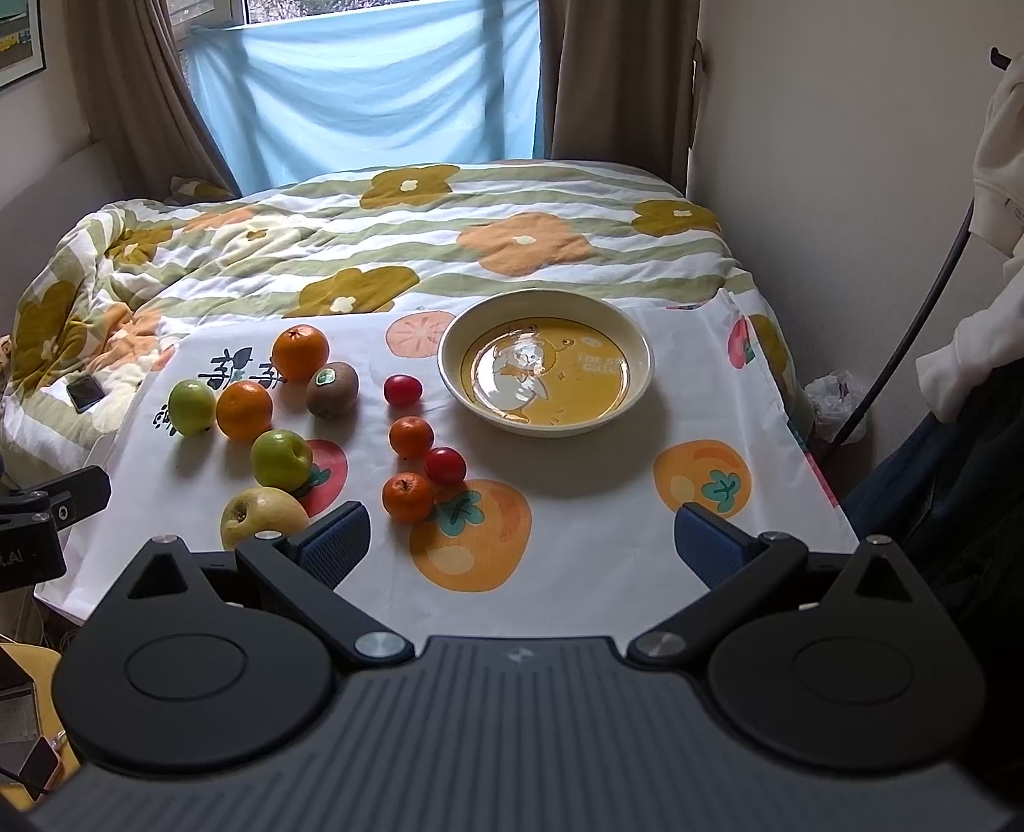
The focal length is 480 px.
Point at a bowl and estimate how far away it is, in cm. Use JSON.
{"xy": [542, 362], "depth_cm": 47.1}
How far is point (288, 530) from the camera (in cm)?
29.5
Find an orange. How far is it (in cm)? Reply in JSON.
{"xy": [243, 406], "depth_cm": 38.4}
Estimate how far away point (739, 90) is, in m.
1.017
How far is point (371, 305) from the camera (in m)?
0.865
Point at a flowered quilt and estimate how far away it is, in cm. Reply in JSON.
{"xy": [144, 272], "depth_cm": 95.6}
